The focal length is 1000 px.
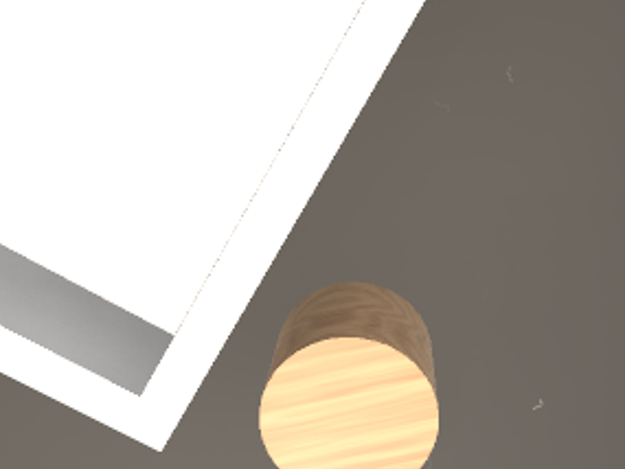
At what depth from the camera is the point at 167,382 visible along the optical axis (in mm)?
179

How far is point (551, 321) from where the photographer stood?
205 millimetres

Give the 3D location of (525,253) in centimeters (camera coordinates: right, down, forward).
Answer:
(4.3, 0.4, 20.2)

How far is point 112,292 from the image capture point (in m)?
0.207

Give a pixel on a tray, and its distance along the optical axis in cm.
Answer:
(71, 47), 19.5 cm

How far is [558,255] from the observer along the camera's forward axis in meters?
0.202

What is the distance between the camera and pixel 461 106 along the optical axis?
7.68 inches

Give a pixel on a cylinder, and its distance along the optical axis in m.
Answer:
[351, 393], 0.179 m

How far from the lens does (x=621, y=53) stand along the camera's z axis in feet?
0.623

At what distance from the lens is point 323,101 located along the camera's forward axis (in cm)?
16.4

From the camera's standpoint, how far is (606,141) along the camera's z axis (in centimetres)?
19.5
